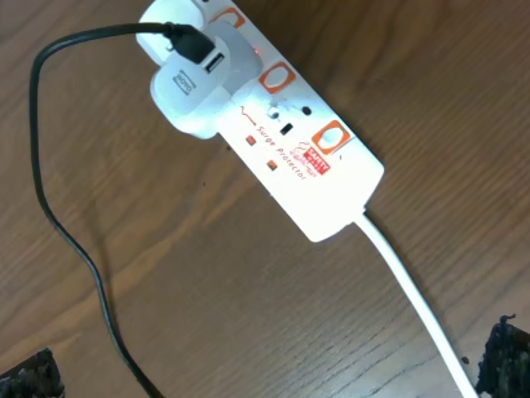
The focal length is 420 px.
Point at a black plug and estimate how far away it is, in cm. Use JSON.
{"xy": [193, 45], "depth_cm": 24.5}
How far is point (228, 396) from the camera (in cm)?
30.9
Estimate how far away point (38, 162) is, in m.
0.352
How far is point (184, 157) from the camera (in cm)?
31.9
